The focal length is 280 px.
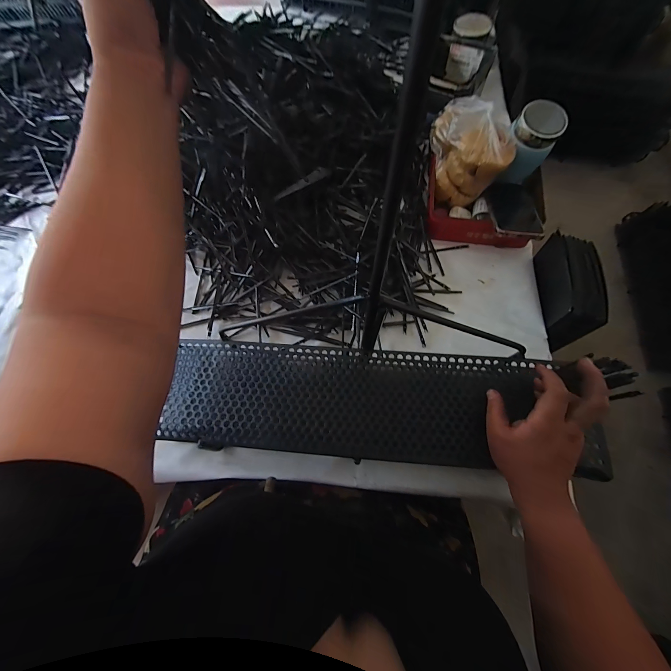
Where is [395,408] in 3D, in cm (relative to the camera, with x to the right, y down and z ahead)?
(7.9, 9.5, 37.1)

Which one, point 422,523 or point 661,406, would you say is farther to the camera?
point 661,406

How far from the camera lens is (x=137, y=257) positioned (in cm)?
23.3

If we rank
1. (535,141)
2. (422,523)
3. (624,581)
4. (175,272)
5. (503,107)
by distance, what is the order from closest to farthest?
(175,272) < (422,523) < (535,141) < (503,107) < (624,581)

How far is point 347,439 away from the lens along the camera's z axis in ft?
1.184

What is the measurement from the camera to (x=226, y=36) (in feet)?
0.910

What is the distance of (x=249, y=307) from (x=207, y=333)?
0.279ft

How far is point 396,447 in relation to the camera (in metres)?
0.355

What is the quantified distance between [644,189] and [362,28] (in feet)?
4.023

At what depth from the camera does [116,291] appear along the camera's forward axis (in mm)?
221

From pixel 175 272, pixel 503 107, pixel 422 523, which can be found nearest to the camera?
pixel 175 272

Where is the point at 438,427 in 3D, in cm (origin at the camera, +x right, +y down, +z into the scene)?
(13.1, 11.6, 35.7)

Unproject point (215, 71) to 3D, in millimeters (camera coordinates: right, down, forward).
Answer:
(-123, -269, 288)

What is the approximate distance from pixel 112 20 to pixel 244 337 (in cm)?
36.9

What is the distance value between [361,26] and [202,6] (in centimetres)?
78.0

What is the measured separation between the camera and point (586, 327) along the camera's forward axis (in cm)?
42.8

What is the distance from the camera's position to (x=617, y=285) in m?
0.985

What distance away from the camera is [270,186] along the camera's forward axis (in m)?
0.457

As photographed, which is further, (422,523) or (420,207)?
(420,207)

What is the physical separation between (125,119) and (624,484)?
1.390 meters

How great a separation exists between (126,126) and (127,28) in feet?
0.233

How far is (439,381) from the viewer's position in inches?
14.97

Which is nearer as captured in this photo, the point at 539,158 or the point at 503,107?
the point at 539,158
